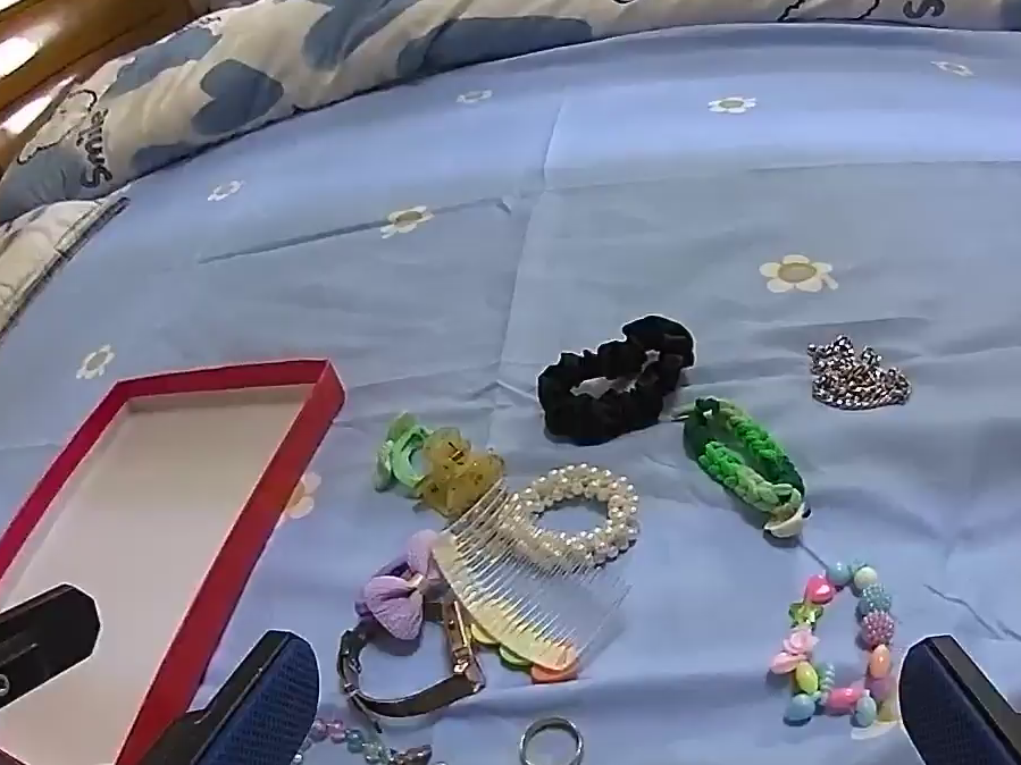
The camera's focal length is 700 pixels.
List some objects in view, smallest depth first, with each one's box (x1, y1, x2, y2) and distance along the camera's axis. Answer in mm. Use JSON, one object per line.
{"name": "colorful beaded bracelet", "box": [769, 564, 897, 728], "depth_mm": 230}
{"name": "black strap wristwatch", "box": [337, 599, 485, 718], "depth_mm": 250}
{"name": "clear hair comb", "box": [433, 482, 628, 682], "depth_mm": 277}
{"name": "purple bow hair clip", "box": [355, 530, 444, 641], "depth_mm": 277}
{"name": "pearl bracelet", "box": [502, 464, 638, 569], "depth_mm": 297}
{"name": "green braided bracelet", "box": [675, 397, 809, 538], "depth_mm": 330}
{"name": "silver bead chain", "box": [807, 335, 911, 410], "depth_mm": 362}
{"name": "black scrunchie", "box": [537, 316, 694, 445], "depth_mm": 382}

